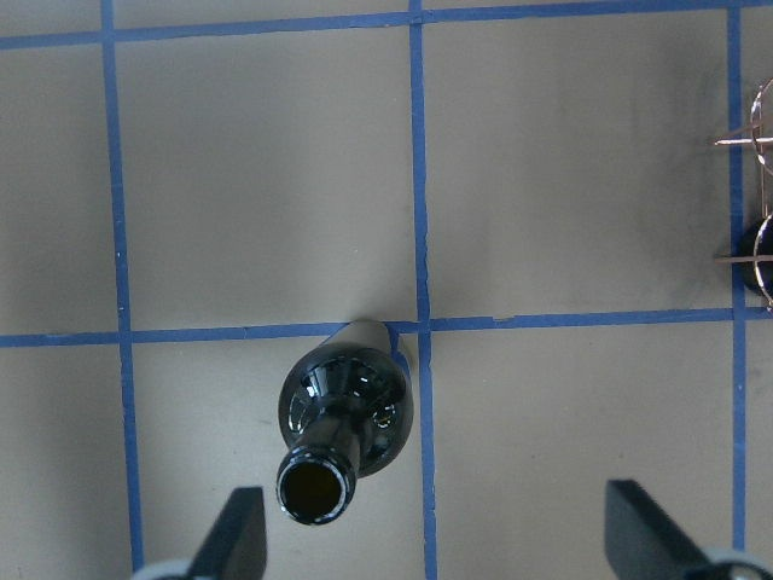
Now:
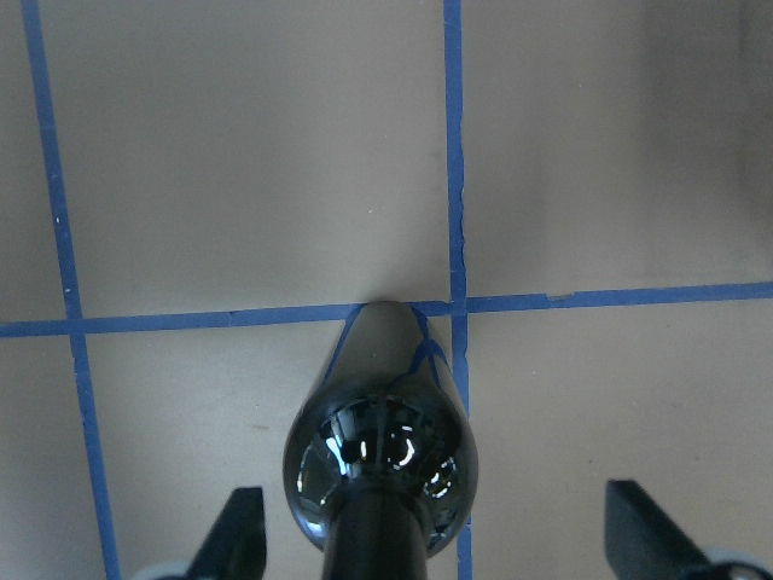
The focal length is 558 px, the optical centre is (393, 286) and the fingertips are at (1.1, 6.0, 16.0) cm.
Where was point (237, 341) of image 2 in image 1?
[250, 351]
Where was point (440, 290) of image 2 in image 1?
[409, 312]
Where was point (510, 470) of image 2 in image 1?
[466, 464]
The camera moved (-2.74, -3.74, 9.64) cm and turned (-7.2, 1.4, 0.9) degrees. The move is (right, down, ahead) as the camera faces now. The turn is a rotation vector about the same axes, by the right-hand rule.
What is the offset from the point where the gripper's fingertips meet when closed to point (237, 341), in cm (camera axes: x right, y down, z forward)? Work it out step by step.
Match in image 1: (250, 351)
Lens distortion: small
Without the rotation = (250, 351) rotated by (7.2, -1.4, -0.9) degrees = (237, 283)
Disparity in y = 283 - 341 = -58 px
Pixels from centre = 283 - 286 = -3 px
Depth = (focal length · move down - pixels from centre · move ahead) / disparity = (558 · (-3.74) - (-3) · 9.64) / (-58) = (-2086.92 - (-28.92)) / (-58) = -2058 / (-58) = 35.5 cm
Right of the camera = (x - centre x) · depth / focal length = (237 - 393) · 35.5 / 558 = -9.9 cm
Down from the camera = (y - centre y) · depth / focal length = (341 - 286) · 35.5 / 558 = 3.5 cm
Offset = (right, down, depth) - fingertips = (-9.9, 3.5, 35.5) - (1.1, 6.0, 16.0) = (-11.0, -2.5, 19.5) cm
Is that point where the fingertips would close? no
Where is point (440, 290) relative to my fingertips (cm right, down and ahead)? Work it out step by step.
Match in image 1: (409, 312)
Lens distortion: small
Without the rotation = (409, 312) rotated by (7.2, -1.4, -0.9) degrees = (395, 242)
Disparity in y = 242 - 290 = -48 px
Pixels from centre = 242 - 286 = -44 px
Depth = (focal length · move down - pixels from centre · move ahead) / disparity = (558 · (-3.74) - (-44) · 9.64) / (-48) = (-2086.92 - (-424.16)) / (-48) = -1662.76 / (-48) = 34.6 cm
Right of the camera = (x - centre x) · depth / focal length = (440 - 393) · 34.6 / 558 = 2.9 cm
Down from the camera = (y - centre y) · depth / focal length = (290 - 286) · 34.6 / 558 = 0.2 cm
Offset = (right, down, depth) - fingertips = (2.9, 0.2, 34.6) - (1.1, 6.0, 16.0) = (1.8, -5.8, 18.6) cm
Is that point where the fingertips would close? no
